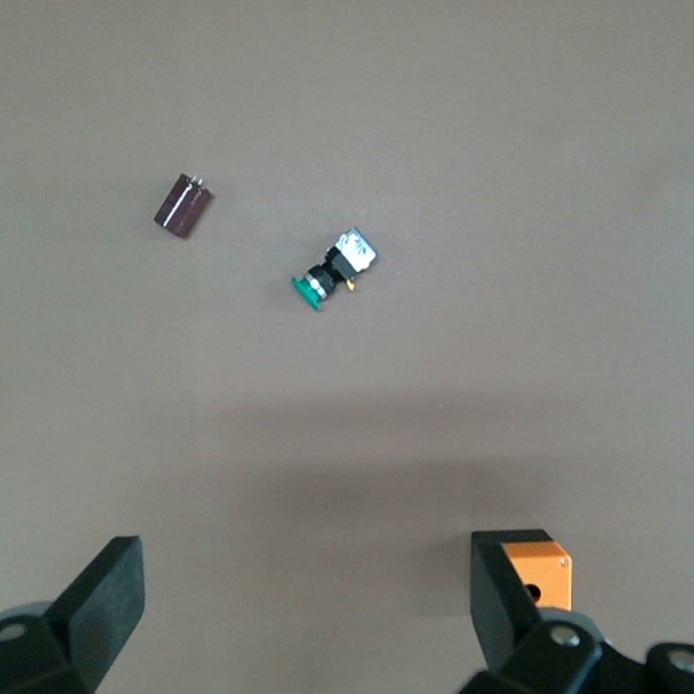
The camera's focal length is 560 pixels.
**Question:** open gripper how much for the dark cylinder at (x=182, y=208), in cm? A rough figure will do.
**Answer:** 3 cm.

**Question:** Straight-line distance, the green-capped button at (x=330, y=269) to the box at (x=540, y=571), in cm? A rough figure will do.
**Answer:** 33 cm.

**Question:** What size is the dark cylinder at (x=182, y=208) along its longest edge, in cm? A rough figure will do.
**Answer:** 6 cm.

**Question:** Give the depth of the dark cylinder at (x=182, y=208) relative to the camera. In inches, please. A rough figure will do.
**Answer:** 20 in.

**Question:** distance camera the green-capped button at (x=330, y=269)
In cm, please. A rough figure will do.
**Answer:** 51 cm.

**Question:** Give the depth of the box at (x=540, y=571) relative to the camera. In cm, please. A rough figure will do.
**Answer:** 50 cm.

